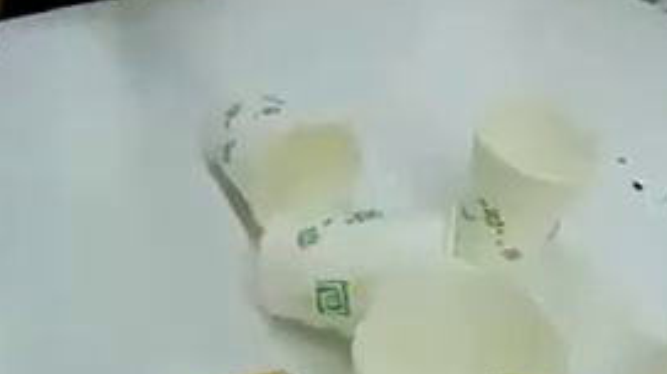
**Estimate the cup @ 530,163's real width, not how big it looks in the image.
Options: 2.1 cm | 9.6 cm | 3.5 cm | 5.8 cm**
5.8 cm

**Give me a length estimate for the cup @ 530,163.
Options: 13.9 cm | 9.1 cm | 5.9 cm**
9.1 cm

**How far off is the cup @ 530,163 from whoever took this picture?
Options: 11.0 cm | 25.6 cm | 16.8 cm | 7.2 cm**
25.6 cm

